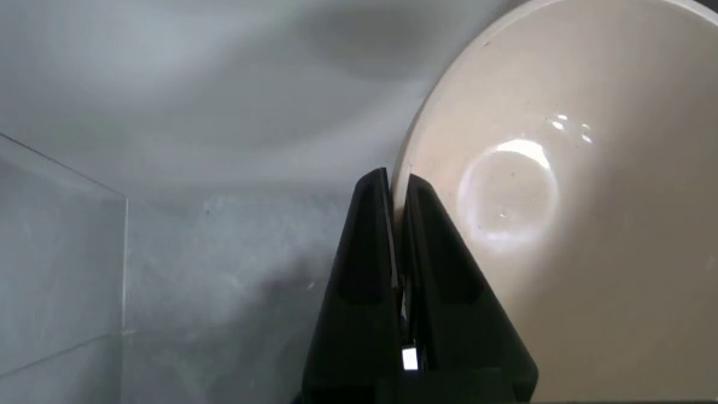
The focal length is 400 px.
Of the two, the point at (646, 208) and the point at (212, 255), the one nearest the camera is the point at (646, 208).
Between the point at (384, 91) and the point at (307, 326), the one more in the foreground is the point at (384, 91).
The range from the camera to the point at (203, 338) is 70.4 centimetres.
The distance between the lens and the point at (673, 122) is 15.6 centimetres.
